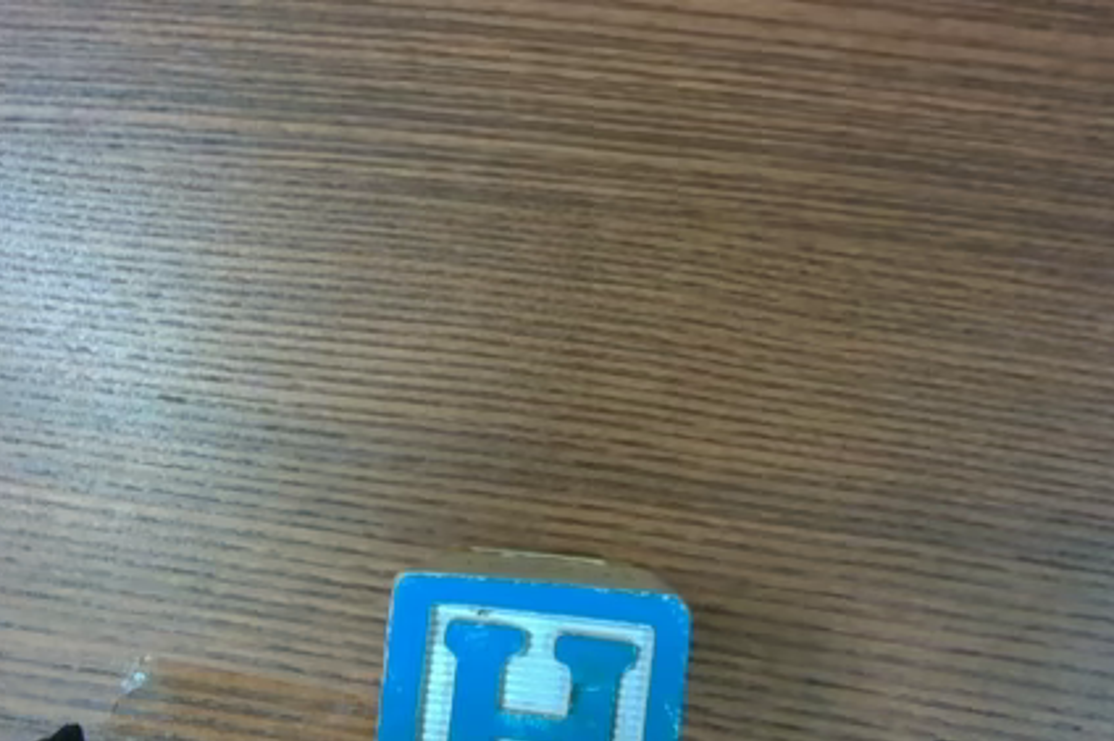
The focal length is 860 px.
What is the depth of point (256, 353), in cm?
14.9
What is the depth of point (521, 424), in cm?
14.6
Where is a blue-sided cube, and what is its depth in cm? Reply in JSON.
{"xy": [537, 639], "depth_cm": 8.5}
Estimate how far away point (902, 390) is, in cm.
14.1
